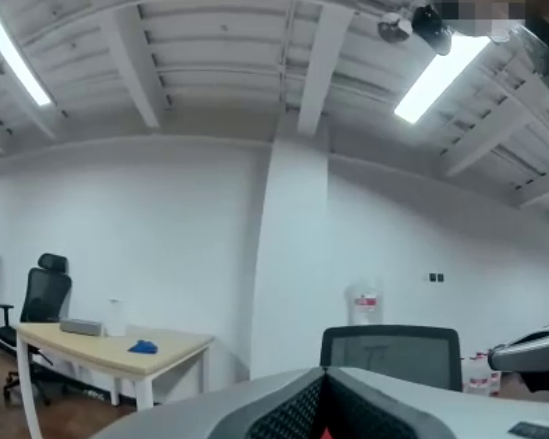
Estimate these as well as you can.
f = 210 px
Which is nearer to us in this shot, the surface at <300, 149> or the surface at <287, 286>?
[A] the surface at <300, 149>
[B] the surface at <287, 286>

[B] the surface at <287, 286>

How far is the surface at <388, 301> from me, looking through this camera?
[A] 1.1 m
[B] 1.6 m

[B] 1.6 m

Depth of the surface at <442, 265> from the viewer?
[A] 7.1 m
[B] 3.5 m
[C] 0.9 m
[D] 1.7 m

[D] 1.7 m

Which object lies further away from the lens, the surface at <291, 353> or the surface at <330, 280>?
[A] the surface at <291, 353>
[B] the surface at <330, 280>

[B] the surface at <330, 280>

